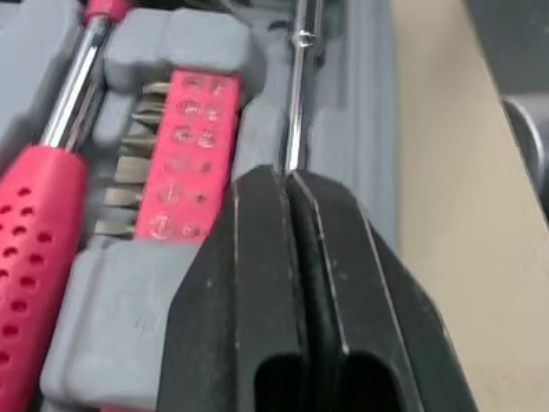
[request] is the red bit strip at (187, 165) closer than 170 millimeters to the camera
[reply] yes
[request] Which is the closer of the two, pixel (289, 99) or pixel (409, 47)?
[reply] pixel (289, 99)
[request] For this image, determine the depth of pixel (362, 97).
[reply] 130 millimeters
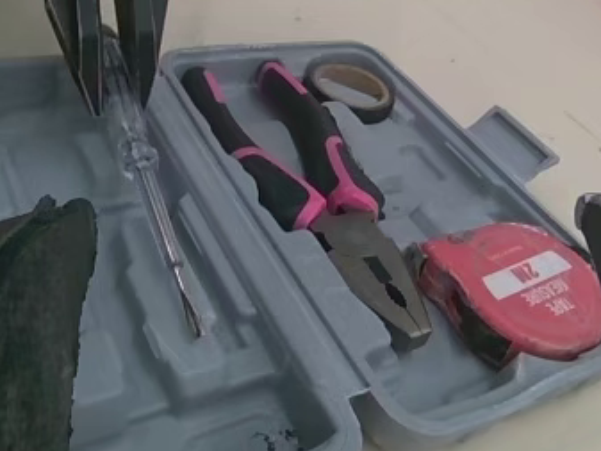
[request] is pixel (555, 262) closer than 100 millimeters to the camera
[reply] no
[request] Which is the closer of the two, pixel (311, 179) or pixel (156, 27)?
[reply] pixel (156, 27)
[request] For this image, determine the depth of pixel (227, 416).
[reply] 194 millimeters
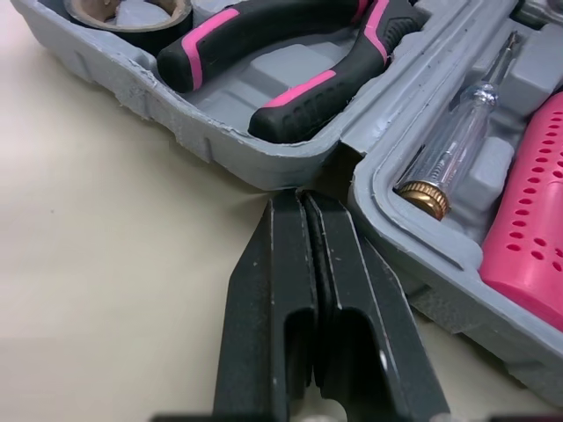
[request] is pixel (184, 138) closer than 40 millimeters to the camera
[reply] no
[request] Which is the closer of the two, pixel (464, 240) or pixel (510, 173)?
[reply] pixel (464, 240)
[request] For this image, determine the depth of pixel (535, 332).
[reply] 65 millimeters
